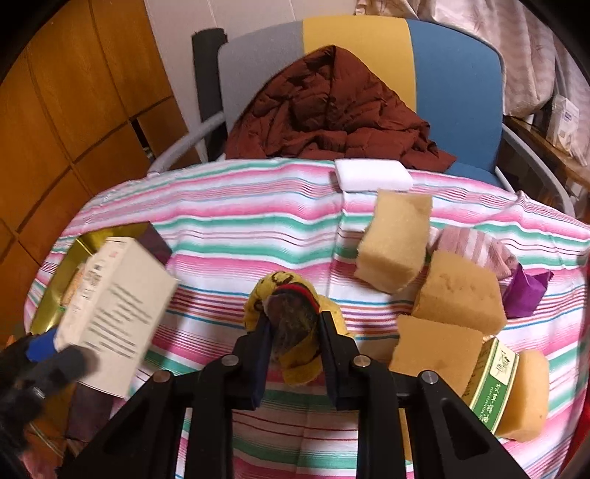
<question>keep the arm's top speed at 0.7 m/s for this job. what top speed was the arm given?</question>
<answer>0.7 m/s</answer>
<question>Tell me the distance from the viewpoint to the brown jacket at [332, 111].</question>
<answer>0.571 metres</answer>
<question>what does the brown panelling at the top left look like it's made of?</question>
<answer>wood</answer>
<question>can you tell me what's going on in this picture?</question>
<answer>a dark gripper reaches over a table with a striped cloth, where a yellow patterned bundle, tan blocks and some boxes are lying, with a chair behind it.</answer>
<question>depth of the striped tablecloth at [236, 228]</question>
<answer>0.265 metres</answer>
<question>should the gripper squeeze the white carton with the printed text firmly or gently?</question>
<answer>gently</answer>
<question>Distance between the brown jacket at [332, 111] and the striped tablecloth at [236, 228] please</question>
<answer>0.543 metres</answer>
